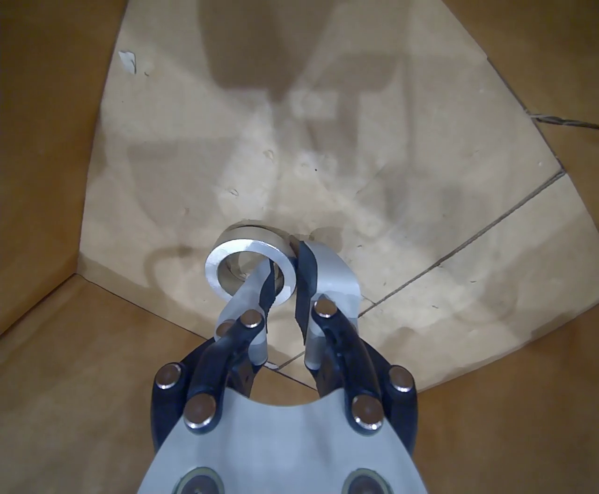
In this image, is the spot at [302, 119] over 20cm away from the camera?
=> no
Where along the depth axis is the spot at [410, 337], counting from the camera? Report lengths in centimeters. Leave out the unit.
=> 16.1
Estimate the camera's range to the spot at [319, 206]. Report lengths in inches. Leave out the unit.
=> 4.6
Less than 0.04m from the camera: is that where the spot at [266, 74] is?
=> no
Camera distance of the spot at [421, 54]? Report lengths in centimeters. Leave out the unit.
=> 7.9
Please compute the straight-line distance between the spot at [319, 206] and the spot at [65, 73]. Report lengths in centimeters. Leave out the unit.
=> 11.3
